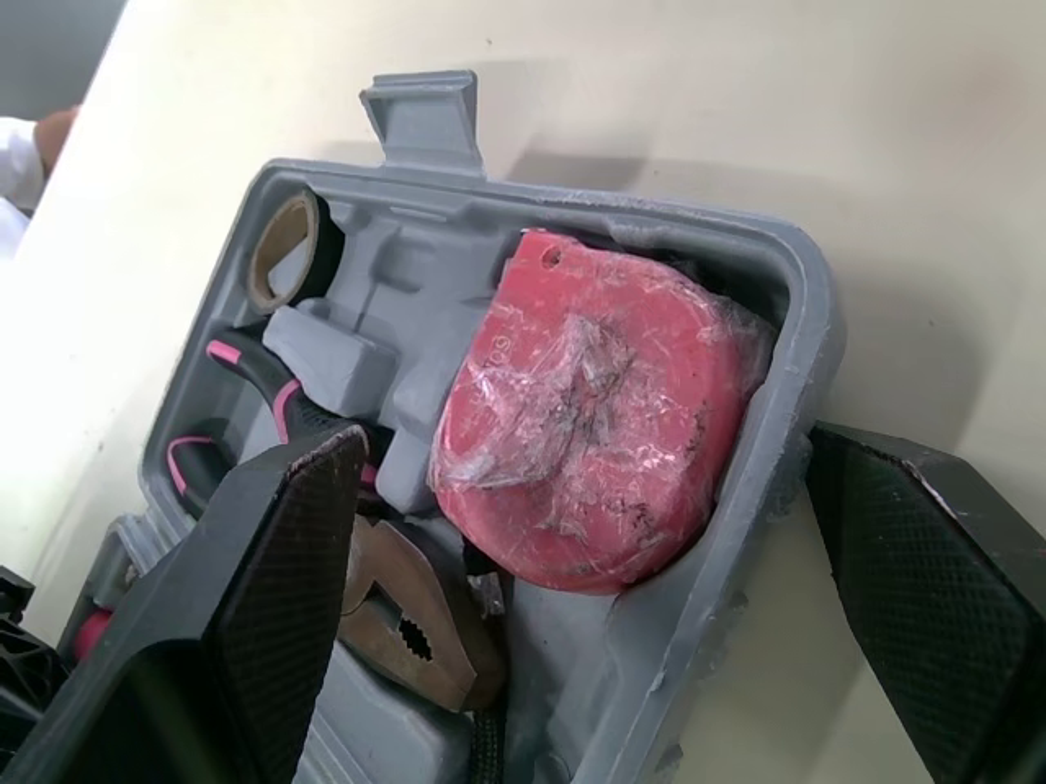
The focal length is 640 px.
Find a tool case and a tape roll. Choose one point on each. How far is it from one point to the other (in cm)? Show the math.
Tool case: at (608, 668), depth ≈ 10.0 cm
Tape roll: at (303, 224), depth ≈ 19.6 cm
Difference in the image plane ≈ 12.7 cm
Depth difference = 19.6 − 10.0 = 9.6 cm
Straight-line distance = √(difference in the image plane² + depth difference²) = √(12.7² + 9.6²) = 15.9 cm
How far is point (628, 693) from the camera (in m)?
0.091
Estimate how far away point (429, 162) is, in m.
0.153
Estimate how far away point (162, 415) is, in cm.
21.2
